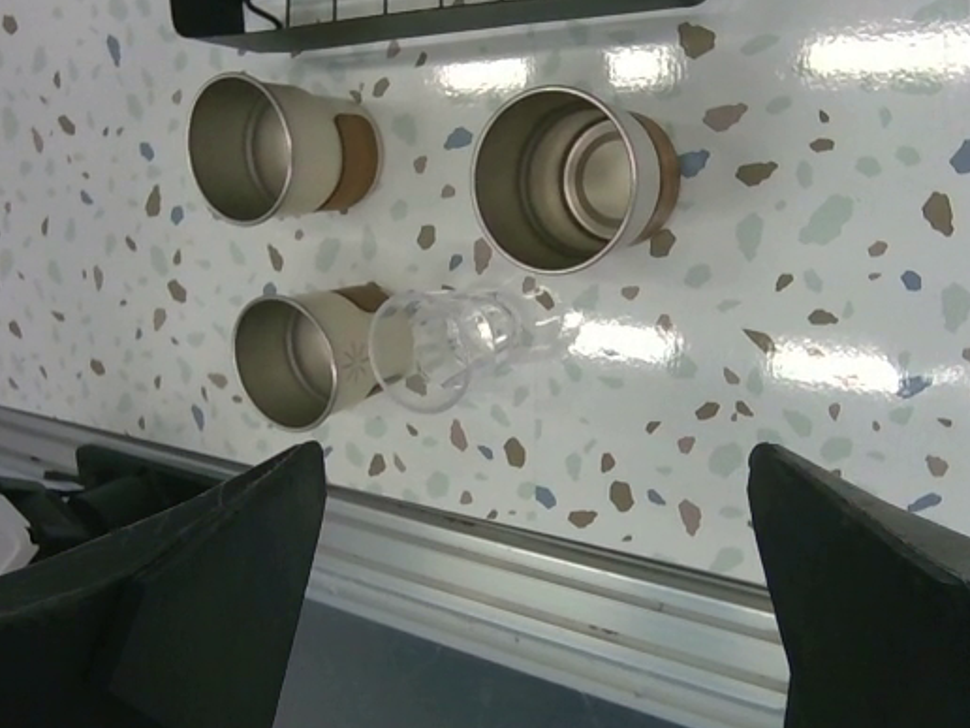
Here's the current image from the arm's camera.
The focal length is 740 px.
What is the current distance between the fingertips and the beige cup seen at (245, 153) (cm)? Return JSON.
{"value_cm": 36.0}
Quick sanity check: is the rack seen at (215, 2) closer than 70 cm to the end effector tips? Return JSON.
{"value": true}
